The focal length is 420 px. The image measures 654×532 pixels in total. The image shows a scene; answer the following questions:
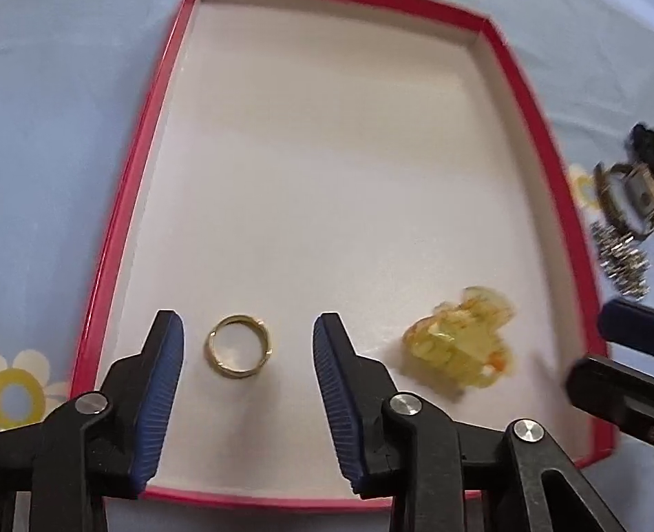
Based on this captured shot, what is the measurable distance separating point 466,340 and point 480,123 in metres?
0.149

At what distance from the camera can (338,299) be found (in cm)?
17.4

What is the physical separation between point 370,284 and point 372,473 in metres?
0.111

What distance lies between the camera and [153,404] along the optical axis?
0.082 meters

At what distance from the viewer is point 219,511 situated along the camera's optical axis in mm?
129

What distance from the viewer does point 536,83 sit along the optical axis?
0.276 metres

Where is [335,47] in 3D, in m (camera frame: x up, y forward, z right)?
(0.133, 0.238, 0.009)

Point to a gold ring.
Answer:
[240,344]

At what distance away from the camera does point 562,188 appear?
0.660ft

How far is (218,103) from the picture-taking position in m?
0.201

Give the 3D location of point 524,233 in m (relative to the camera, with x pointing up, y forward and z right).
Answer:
(0.015, 0.212, 0.107)

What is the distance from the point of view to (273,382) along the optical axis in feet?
0.504

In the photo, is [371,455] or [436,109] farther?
[436,109]

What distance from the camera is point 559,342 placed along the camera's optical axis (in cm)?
18.8

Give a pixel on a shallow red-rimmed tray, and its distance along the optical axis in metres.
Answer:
(157, 108), 0.178 metres

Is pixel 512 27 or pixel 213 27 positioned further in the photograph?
pixel 512 27

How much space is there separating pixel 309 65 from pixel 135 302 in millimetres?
164

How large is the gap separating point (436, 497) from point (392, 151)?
0.180m

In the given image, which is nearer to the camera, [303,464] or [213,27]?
[303,464]
